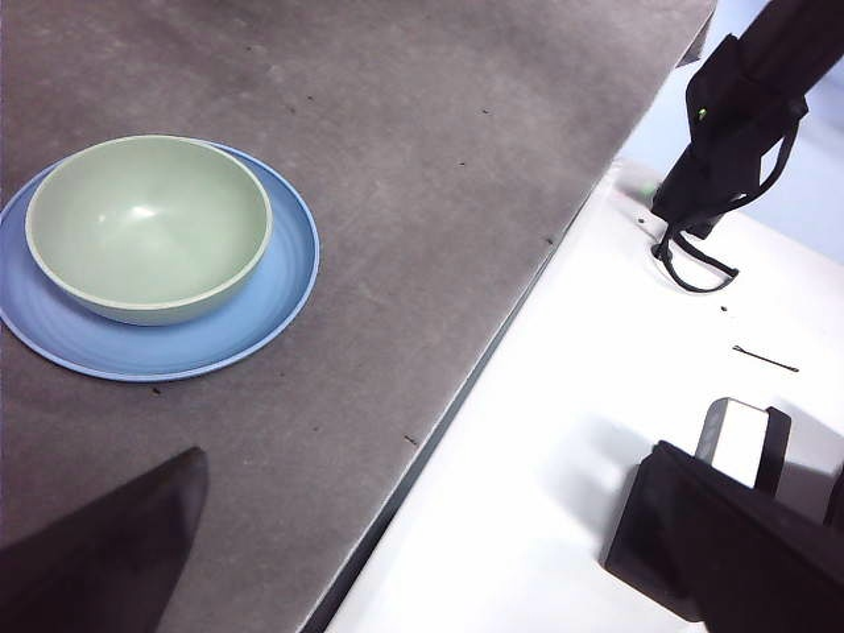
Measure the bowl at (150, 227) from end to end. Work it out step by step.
Physical size ≈ 13.4 cm
Edges: (61, 163), (238, 286)
Size in pixels = √((238 − 61)² + (286 − 163)²) = 216 px
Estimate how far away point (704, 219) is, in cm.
51.6
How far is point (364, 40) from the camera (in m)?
0.604
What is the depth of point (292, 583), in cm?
32.3
